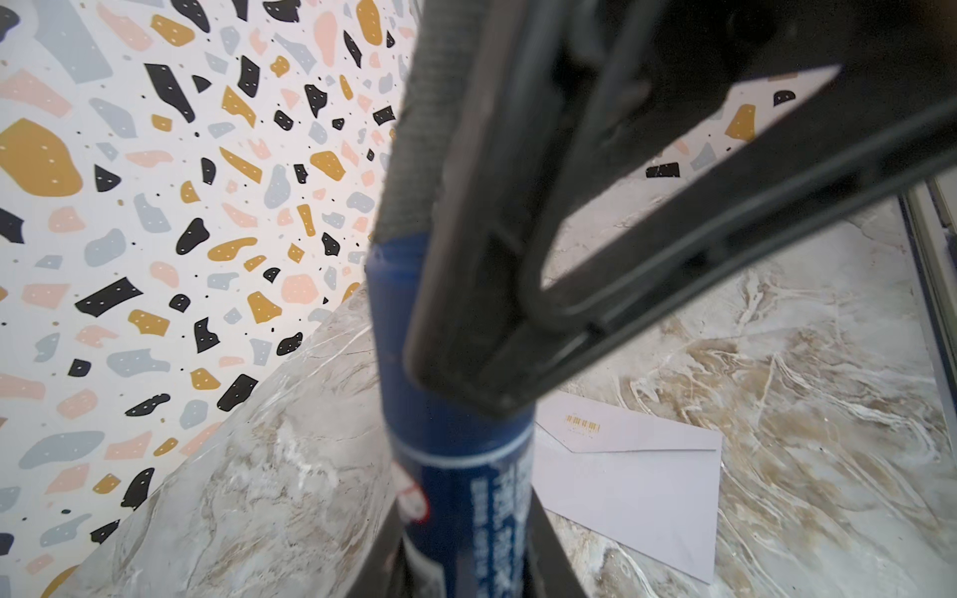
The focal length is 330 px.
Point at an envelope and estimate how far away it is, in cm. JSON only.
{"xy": [626, 472], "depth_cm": 29.2}
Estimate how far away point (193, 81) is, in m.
0.422
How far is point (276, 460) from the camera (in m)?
0.413
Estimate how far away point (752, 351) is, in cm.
33.0
